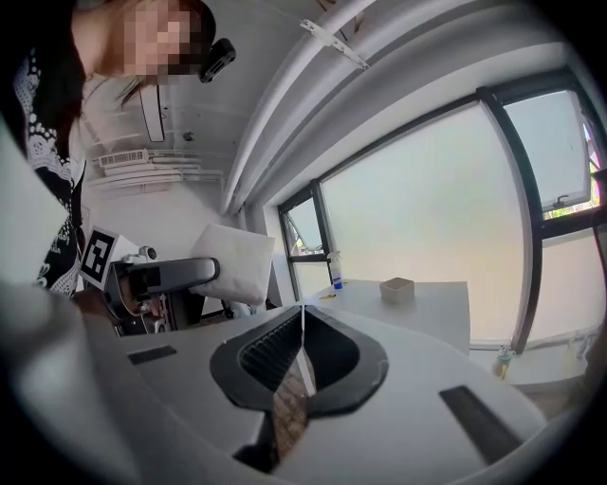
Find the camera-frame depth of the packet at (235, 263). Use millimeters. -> 158mm from the camera.
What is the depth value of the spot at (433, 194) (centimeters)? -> Roughly 74.1cm.
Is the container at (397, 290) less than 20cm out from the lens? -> no
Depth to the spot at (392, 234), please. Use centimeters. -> 103.0cm.
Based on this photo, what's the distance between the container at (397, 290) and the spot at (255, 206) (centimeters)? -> ~225.1cm
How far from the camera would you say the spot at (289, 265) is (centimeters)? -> 213.1cm or so.
